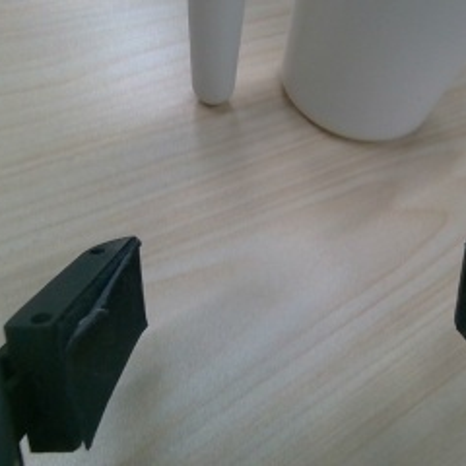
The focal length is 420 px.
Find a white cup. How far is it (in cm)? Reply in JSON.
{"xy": [379, 53], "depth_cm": 14.7}
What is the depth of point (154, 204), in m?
0.150
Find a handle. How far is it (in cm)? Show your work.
Position in the image: (218, 68)
Endpoints: (191, 52), (237, 52)
Apparent size = 237 - 191 = 46 px
Real size ≈ 1.7 cm
Depth = focal length × real size / apparent size = 420 × 1.7 / 46 = 15.5 cm
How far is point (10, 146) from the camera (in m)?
0.153
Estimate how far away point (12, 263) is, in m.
0.132
